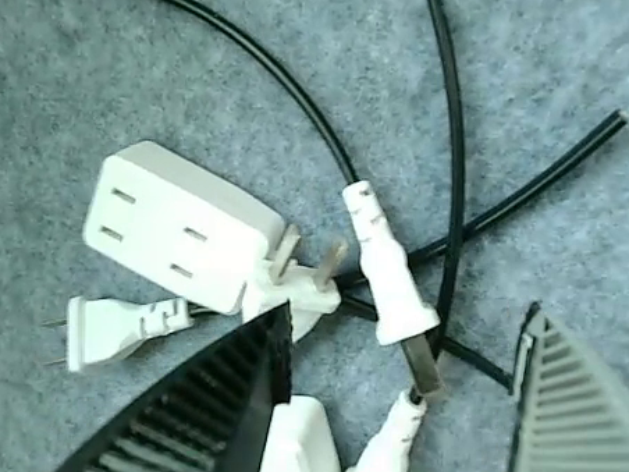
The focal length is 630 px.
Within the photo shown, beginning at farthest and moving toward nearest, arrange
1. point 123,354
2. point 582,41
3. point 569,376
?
1. point 123,354
2. point 582,41
3. point 569,376

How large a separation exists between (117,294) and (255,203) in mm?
61

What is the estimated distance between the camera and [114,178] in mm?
161

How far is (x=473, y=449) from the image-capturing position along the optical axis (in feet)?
0.582

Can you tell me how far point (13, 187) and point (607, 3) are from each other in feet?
0.560

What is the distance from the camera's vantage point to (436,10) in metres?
0.138

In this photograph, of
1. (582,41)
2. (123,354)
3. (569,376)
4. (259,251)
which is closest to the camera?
(569,376)

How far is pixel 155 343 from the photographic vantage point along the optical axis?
0.199 m

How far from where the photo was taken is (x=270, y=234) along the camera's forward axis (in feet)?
0.526

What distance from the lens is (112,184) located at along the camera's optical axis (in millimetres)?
162

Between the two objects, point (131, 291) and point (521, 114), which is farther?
point (131, 291)

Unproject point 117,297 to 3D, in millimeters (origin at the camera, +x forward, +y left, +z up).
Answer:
(198, 62, -19)

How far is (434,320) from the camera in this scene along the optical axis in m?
0.148

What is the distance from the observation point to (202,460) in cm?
8.8

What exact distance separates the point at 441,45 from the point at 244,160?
0.197 feet

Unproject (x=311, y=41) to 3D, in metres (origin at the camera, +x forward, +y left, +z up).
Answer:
(0.153, 0.001, 0.048)

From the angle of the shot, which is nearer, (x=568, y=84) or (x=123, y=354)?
(x=568, y=84)

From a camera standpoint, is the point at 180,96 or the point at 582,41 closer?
the point at 582,41

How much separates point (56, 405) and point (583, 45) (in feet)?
0.651

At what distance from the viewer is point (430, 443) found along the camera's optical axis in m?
0.181

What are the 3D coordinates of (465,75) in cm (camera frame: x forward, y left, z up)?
(14.5, -3.5, 3.7)

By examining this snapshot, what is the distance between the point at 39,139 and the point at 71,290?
0.049 metres
